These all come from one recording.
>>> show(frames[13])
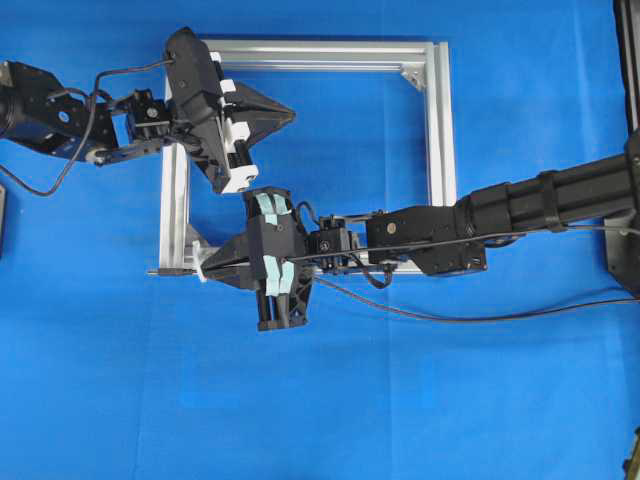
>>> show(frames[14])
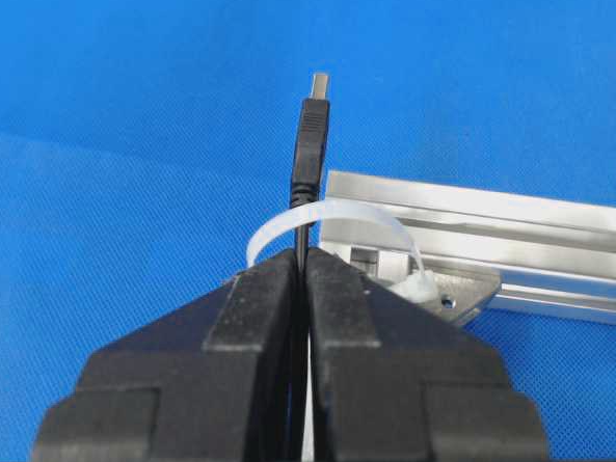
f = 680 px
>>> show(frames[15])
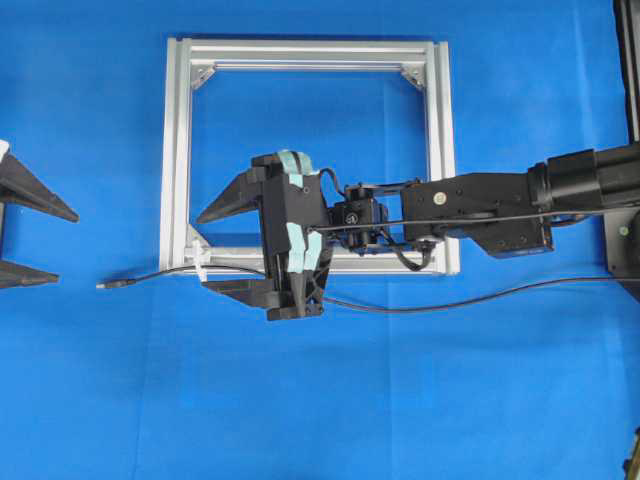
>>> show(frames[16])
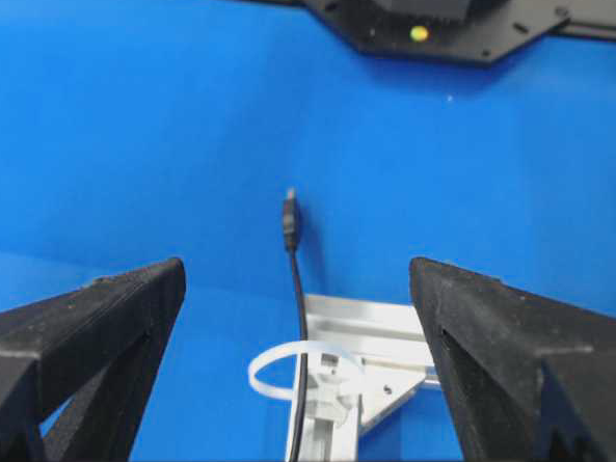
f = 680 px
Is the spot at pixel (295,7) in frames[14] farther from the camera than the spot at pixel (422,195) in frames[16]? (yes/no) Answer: No.
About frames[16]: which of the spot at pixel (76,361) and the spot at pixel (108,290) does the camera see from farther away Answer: The spot at pixel (108,290).
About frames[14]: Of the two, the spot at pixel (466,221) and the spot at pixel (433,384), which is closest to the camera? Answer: The spot at pixel (433,384).
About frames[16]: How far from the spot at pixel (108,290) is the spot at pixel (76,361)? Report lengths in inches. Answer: 1.0 in.
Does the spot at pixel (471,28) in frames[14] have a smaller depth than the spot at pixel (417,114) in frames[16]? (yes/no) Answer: Yes.
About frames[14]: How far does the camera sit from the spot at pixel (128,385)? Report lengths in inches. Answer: 3.2 in.
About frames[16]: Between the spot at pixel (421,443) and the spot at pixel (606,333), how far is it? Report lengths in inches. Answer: 8.0 in.
